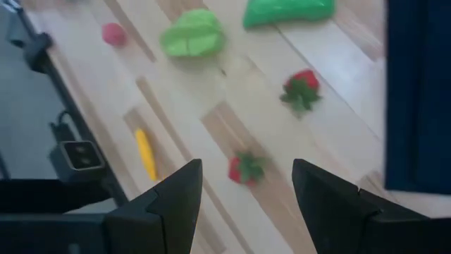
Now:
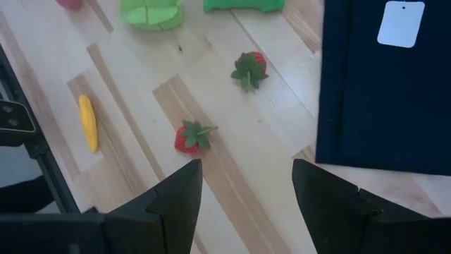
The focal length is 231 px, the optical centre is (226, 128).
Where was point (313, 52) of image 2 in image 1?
[374, 60]
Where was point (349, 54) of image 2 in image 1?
[422, 60]
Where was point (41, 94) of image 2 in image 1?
[103, 130]
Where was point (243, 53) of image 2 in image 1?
[292, 77]
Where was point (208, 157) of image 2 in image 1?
[263, 186]
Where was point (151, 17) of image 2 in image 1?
[192, 47]
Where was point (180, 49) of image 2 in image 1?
[223, 73]
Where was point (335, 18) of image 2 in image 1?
[402, 16]
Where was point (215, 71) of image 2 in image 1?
[263, 93]
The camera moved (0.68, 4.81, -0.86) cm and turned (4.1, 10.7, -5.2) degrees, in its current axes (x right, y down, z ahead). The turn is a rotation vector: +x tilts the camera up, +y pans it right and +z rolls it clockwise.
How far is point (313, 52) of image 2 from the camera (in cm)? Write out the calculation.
Match in image 1: (374, 60)
Lens distortion: small
Without the rotation = (374, 60) rotated by (-4.1, -10.7, 5.2) degrees = (321, 93)
Disparity in y = 93 - 52 = 41 px
Pixels from centre = 93 - 128 = -35 px
Depth = (focal length * move down - pixels from centre * move ahead) / disparity = (231 * 4.81 - (-35) * (-0.86)) / 41 = (1111.11 - 30.1) / 41 = 1081.01 / 41 = 26.4 cm
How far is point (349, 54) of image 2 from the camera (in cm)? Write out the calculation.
Match in image 1: (422, 60)
Lens distortion: small
Without the rotation = (422, 60) rotated by (-4.1, -10.7, 5.2) degrees = (359, 99)
Disparity in y = 99 - 54 = 45 px
Pixels from centre = 99 - 128 = -29 px
Depth = (focal length * move down - pixels from centre * move ahead) / disparity = (231 * 4.81 - (-29) * (-0.86)) / 45 = (1111.11 - 24.94) / 45 = 1086.17 / 45 = 24.1 cm
